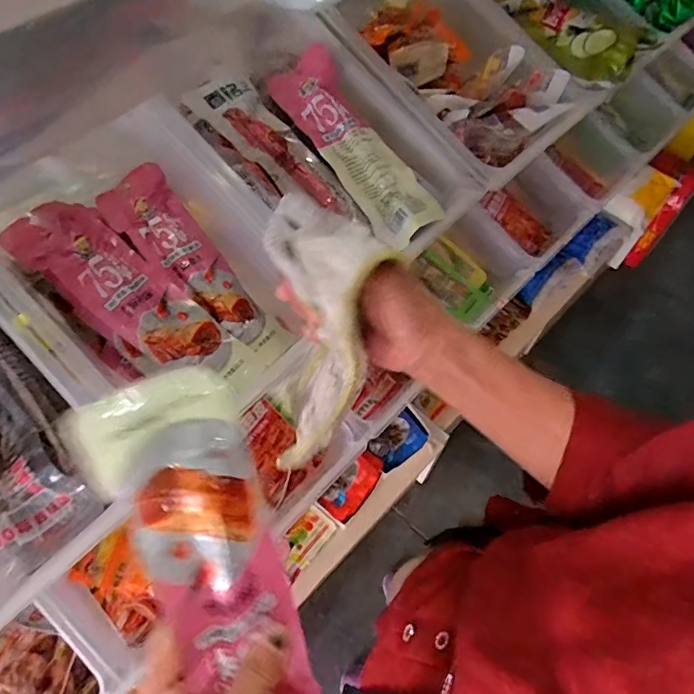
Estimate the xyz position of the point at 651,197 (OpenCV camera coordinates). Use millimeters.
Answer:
(921, -453, 1467)

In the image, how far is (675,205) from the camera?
1.587 metres

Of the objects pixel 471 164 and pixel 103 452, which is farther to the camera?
pixel 471 164

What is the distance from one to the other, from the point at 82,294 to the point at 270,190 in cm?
20.4

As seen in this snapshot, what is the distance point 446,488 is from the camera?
3.841ft

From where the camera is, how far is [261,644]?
0.865ft

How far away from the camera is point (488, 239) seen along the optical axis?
89.1 cm

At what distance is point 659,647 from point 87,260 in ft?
1.608

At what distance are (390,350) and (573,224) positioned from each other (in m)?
0.778

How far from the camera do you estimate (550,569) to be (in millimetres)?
280

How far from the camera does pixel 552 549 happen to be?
0.298 meters

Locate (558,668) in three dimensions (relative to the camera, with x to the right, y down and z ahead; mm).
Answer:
(97, 147, 224)

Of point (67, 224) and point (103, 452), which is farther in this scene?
point (67, 224)

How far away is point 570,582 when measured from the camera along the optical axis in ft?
0.853

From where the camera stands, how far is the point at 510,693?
236 millimetres

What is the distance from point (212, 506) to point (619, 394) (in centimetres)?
160.9

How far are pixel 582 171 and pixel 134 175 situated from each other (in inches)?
38.70

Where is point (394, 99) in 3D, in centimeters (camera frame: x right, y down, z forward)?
(5.2, -26.8, 52.5)

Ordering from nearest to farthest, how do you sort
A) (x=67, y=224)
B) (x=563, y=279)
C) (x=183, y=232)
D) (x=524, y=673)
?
(x=524, y=673) → (x=67, y=224) → (x=183, y=232) → (x=563, y=279)

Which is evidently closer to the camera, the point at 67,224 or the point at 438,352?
the point at 438,352

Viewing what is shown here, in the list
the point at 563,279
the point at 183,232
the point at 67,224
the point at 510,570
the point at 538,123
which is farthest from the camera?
the point at 563,279

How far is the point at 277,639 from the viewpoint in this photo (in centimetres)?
26.9

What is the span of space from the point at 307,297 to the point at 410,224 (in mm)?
220
